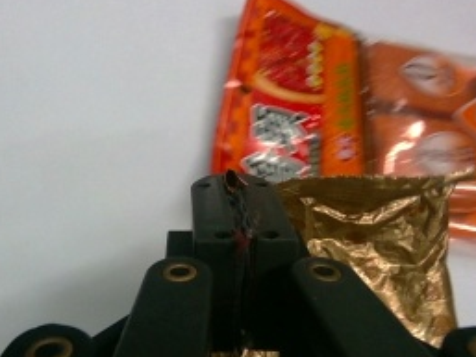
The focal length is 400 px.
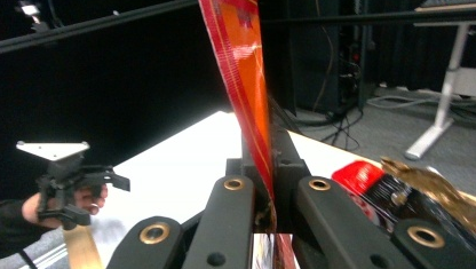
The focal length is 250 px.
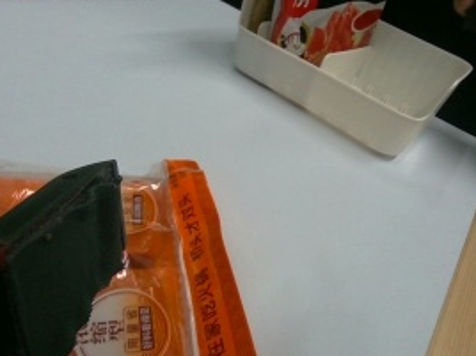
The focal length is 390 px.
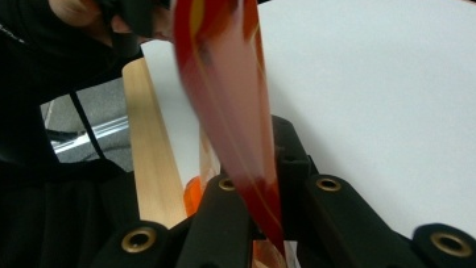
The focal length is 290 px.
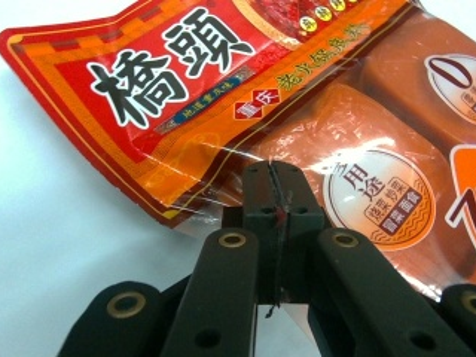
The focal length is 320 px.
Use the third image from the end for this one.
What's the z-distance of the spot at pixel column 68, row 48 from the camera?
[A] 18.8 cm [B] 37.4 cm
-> B
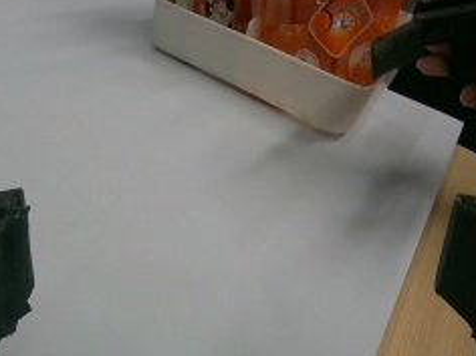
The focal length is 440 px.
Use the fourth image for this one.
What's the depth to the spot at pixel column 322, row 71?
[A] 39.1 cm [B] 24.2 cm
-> A
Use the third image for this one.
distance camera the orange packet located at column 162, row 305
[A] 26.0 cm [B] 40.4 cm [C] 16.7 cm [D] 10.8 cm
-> C
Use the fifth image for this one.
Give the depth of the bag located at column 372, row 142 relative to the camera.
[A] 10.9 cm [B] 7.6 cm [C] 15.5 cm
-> A
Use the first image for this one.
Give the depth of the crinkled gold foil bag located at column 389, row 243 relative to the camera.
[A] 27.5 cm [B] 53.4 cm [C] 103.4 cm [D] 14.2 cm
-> D
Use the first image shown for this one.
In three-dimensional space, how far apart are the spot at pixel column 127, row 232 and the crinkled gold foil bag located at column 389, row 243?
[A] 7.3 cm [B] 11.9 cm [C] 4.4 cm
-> B
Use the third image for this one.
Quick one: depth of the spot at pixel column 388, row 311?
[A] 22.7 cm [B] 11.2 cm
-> A
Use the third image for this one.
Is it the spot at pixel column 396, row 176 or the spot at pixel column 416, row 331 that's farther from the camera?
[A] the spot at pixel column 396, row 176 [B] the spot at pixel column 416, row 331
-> A
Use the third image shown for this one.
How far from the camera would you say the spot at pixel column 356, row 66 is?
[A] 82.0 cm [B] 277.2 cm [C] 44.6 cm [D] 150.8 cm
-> C
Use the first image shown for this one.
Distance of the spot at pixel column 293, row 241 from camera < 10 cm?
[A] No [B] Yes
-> B
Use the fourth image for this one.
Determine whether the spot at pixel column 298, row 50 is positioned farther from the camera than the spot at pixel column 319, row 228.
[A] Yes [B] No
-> A
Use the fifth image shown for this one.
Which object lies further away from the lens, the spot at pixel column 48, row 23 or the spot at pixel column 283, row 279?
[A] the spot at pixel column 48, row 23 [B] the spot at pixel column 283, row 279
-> A
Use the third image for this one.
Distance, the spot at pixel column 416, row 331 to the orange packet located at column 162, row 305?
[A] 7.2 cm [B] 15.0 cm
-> B
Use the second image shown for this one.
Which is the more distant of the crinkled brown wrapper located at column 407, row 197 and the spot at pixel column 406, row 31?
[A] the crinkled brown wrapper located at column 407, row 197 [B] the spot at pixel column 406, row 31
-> B
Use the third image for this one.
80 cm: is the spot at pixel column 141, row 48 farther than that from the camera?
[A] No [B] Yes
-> A
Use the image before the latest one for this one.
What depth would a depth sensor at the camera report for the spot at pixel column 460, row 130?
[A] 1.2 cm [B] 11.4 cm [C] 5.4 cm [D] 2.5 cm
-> B
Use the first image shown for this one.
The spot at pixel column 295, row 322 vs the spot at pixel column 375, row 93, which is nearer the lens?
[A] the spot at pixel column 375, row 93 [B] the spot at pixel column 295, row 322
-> B
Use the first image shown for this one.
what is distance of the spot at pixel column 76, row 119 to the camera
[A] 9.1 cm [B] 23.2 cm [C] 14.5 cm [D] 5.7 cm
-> B
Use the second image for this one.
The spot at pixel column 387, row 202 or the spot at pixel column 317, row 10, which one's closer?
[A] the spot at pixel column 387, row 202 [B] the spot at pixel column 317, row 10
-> A
